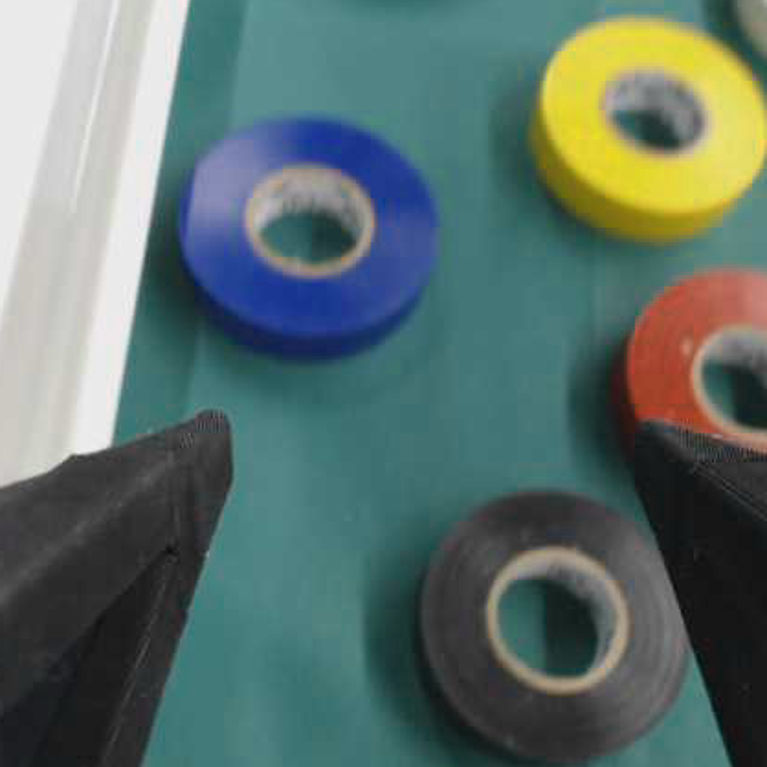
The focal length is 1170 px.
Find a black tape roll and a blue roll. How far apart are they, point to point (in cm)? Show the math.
Black tape roll: at (566, 540), depth ≈ 30.5 cm
Blue roll: at (289, 307), depth ≈ 32.3 cm
Gap across the image ≈ 9.7 cm
Depth gap = 32.3 − 30.5 = 1.8 cm
Distance = √(gap across the image² + depth gap²) = √(9.7² + 1.8²) = 9.9 cm
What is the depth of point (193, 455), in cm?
14.3
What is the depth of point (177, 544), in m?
0.141
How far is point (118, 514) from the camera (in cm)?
11.6
